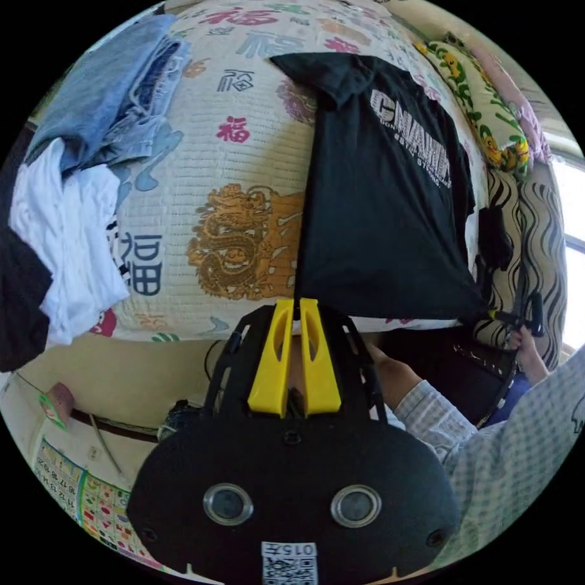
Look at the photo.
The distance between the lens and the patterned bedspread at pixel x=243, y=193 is 224 millimetres.
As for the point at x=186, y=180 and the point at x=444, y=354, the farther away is the point at x=444, y=354.
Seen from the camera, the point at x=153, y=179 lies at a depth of 175 millimetres.
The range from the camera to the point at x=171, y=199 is 191 millimetres.
